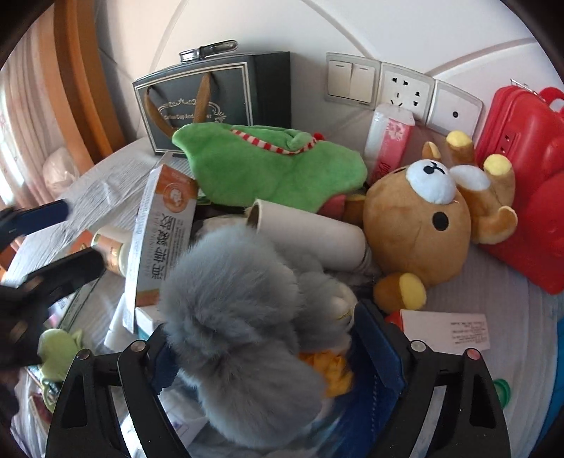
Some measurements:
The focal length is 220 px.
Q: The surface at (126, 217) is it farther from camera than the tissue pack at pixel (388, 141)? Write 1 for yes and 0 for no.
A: 1
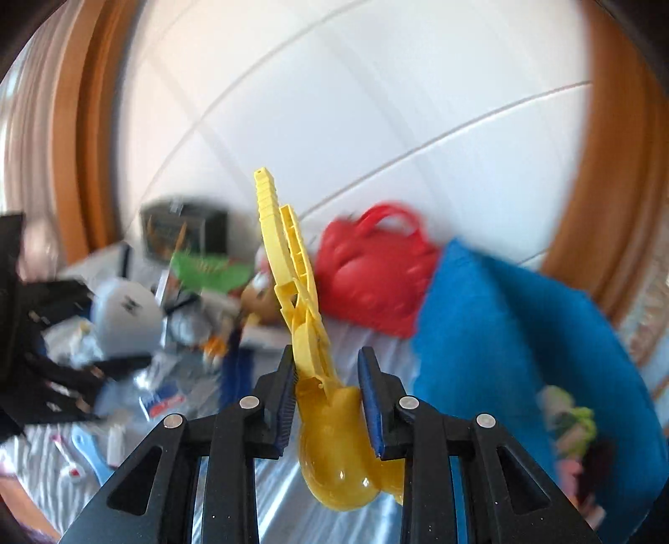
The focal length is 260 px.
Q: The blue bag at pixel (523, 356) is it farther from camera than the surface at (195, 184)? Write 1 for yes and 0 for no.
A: 0
